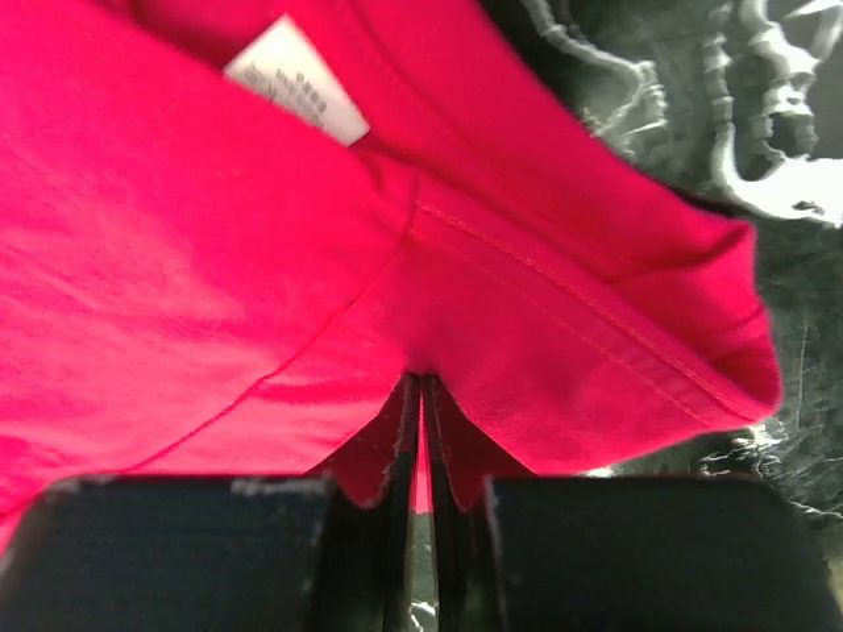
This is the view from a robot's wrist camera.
In this picture, the white label is left of the gripper or right? Tell me briefly.
Answer: That's left.
From the fingertips, how far forward (along the gripper axis) is the white label? Round it. Tell me briefly.
Answer: The white label: 2 centimeters.
What is the distance between the camera and the magenta cloth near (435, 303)? Round it. Tell me briefly.
Answer: Roughly 12 centimeters.
Is my end effector aligned on the magenta cloth inside 1.6 centimeters?
Answer: nope
